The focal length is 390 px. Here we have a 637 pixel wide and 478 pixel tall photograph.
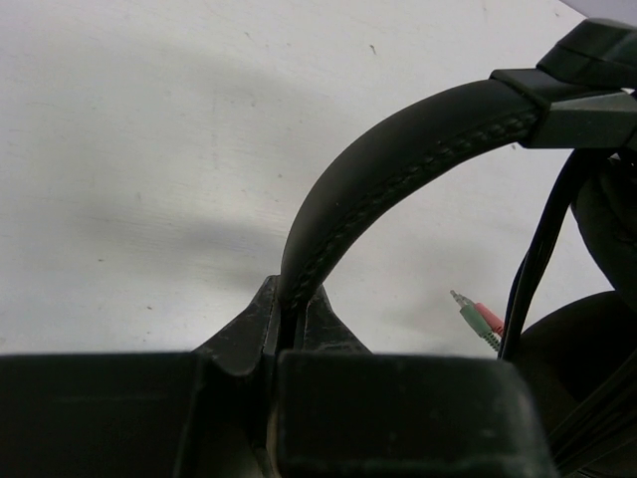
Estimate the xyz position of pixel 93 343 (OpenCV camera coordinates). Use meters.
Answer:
(-0.151, 0.070, 0.269)

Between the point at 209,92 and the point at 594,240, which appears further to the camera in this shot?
the point at 209,92

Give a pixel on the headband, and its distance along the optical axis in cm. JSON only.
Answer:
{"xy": [398, 169], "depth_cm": 9.2}

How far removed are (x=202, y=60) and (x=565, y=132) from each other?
290 mm

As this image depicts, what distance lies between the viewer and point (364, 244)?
36.5 centimetres

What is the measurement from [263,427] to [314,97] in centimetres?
32.0

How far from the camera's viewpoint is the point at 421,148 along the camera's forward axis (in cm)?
9.0

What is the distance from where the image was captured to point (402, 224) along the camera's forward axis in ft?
1.259

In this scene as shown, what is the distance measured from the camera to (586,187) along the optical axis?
119mm

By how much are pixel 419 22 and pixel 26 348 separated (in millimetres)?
450

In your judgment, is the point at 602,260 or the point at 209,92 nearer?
the point at 602,260

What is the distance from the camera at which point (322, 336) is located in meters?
0.087

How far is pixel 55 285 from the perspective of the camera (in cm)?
26.1

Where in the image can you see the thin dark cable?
(537,249)

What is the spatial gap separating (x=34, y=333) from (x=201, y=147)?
0.567ft

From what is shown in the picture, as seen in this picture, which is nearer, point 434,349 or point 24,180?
point 24,180

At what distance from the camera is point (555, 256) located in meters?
0.476

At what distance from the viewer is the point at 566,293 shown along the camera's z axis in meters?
0.484

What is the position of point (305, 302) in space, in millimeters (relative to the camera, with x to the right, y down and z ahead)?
(-2, 17, 109)
